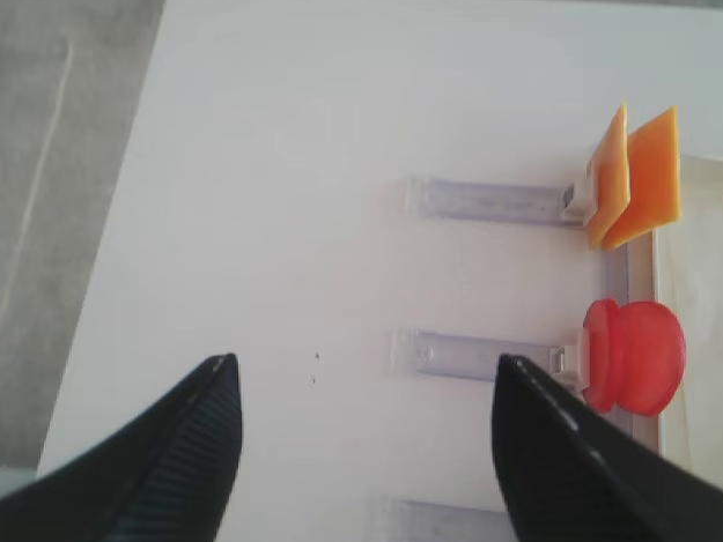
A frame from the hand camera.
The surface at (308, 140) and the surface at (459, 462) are 12.1 in apart.
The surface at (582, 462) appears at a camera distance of 3.1 in.
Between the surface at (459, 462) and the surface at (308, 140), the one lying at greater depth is the surface at (308, 140).
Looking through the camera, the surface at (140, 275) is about 19.8 in away.
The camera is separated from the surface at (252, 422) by 18.2 in.
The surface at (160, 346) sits 19.1 in from the camera.
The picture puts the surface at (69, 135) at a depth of 52.8 in.
